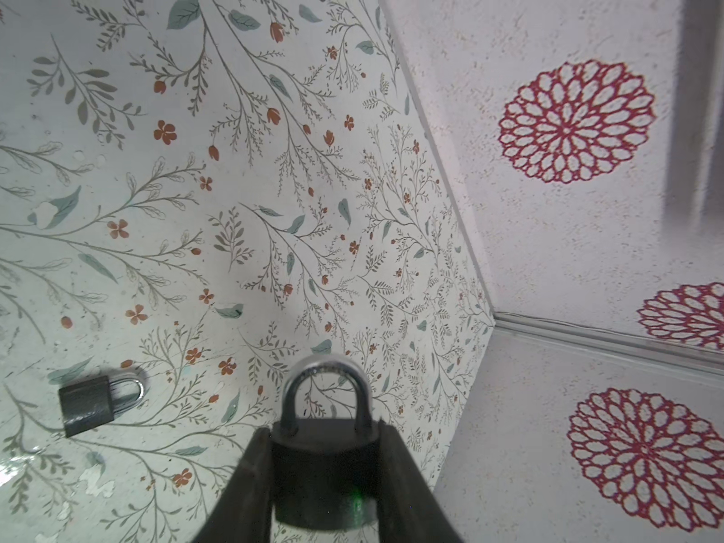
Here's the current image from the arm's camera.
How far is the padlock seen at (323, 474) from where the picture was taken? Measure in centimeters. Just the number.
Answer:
8.0
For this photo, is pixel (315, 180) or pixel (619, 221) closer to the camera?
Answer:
pixel (315, 180)
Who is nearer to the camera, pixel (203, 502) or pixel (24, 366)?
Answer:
pixel (24, 366)
